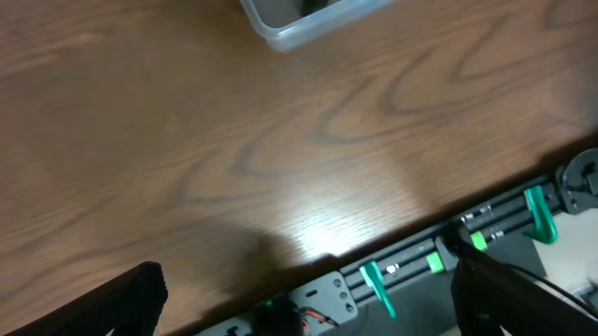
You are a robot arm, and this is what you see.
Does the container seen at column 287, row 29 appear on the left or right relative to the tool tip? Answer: left
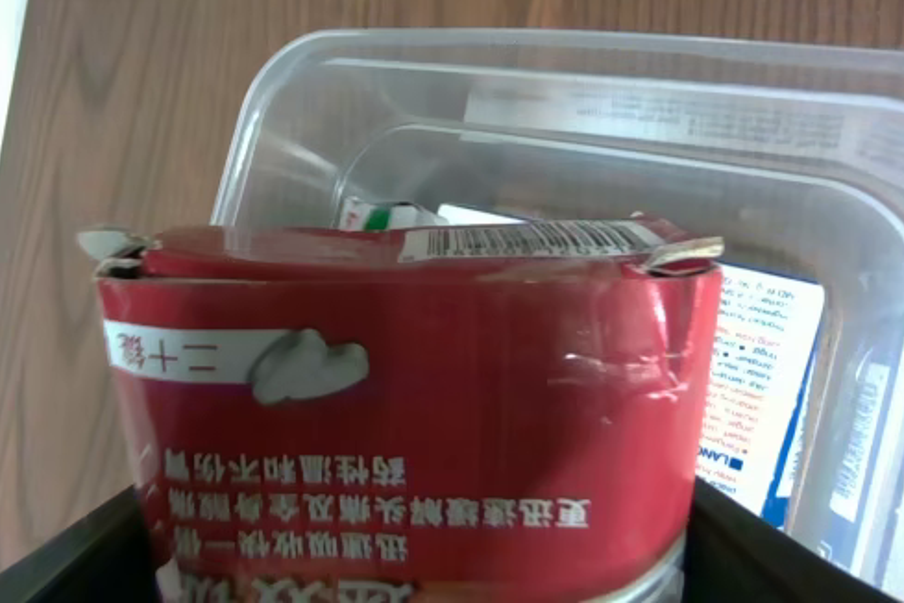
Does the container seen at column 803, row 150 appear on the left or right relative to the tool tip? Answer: right
